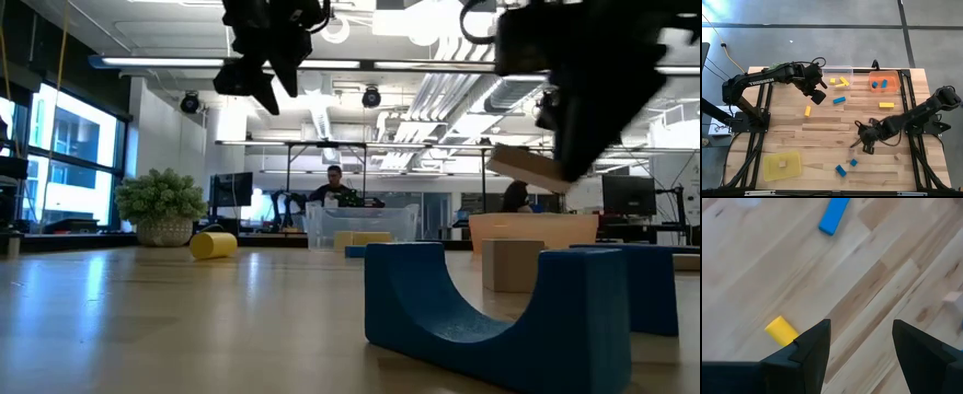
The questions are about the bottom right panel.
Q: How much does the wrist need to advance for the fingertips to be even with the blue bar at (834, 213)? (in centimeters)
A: 20cm.
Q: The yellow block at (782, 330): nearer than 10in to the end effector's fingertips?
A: Yes.
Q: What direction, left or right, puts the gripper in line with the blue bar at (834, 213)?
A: Left.
